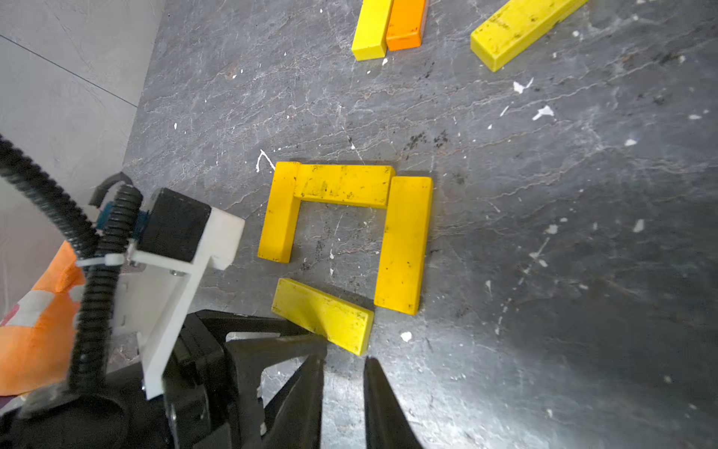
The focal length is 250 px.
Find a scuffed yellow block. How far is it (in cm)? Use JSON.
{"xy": [400, 276], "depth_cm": 17.3}
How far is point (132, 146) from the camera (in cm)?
43.8
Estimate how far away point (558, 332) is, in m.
0.143
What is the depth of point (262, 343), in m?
0.151
